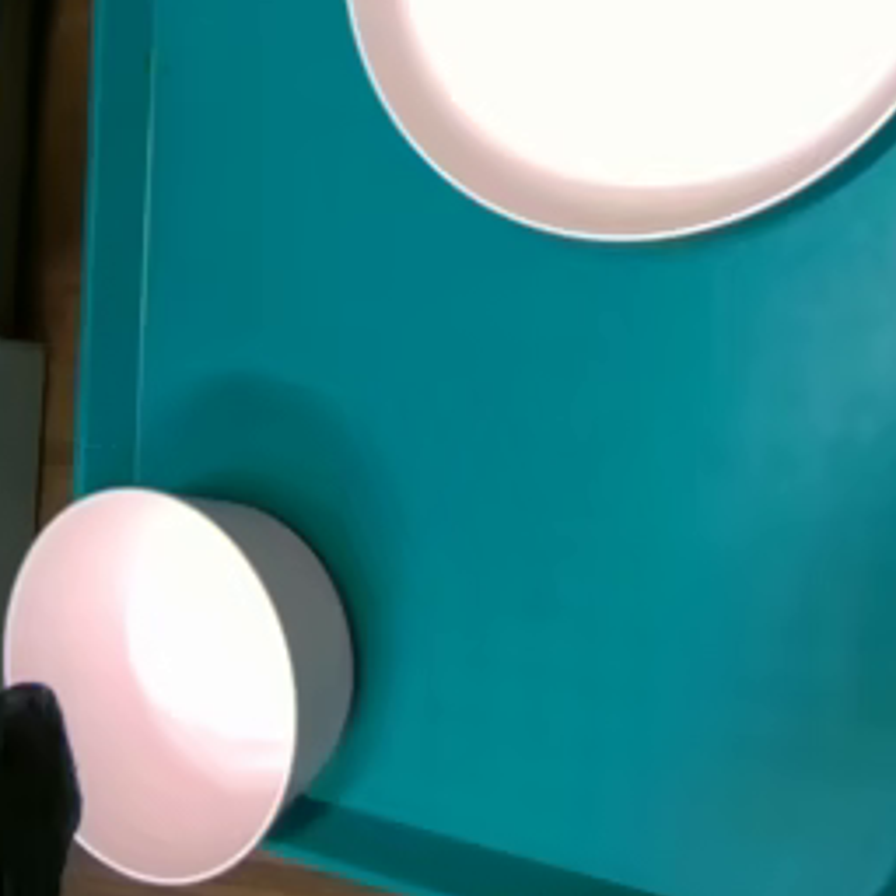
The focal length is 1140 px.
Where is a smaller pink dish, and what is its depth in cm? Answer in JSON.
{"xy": [180, 635], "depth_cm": 38.8}
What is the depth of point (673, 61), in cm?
31.6
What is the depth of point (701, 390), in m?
0.318
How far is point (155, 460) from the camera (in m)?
0.406
